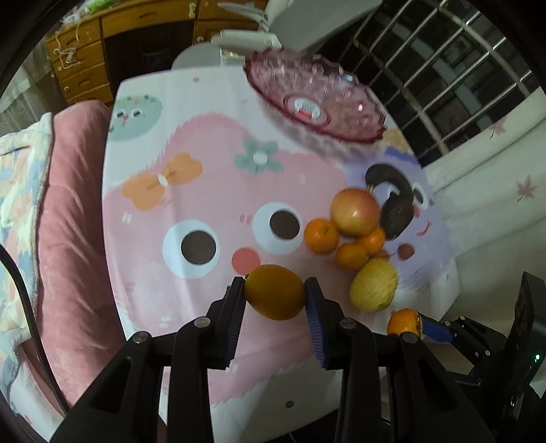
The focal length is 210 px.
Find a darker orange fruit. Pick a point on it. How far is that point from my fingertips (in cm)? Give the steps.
Where the fingertips would meet: pixel (271, 285), depth ≈ 13.1 cm
Darker orange fruit: pixel (274, 291), depth ≈ 10.6 cm
Ahead = object depth - fingertip depth = 10.6 - 13.1 = -2.5 cm
Right of the fingertips ≈ 0.2 cm
Down from the fingertips ≈ -0.4 cm
Straight-line distance = √(ahead² + right² + down²) = √((-2.5)² + 0.2² + (-0.4)²) = 2.5 cm
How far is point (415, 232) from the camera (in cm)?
34.8
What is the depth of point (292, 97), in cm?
34.9
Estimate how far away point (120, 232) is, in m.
0.204
